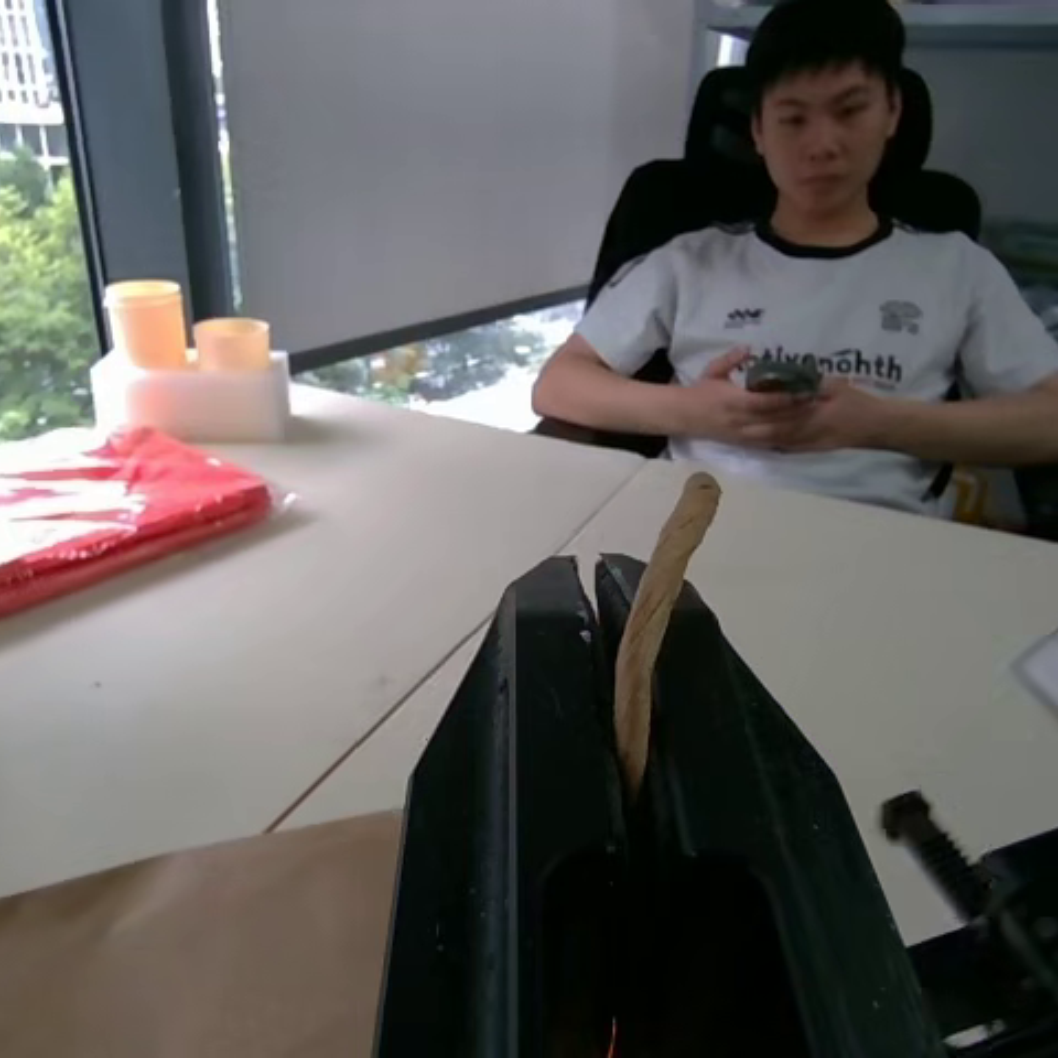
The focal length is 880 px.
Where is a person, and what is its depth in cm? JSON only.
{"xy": [832, 331], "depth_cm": 97.1}
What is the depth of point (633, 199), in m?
1.076
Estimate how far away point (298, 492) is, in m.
0.656
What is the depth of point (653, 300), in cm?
103.3
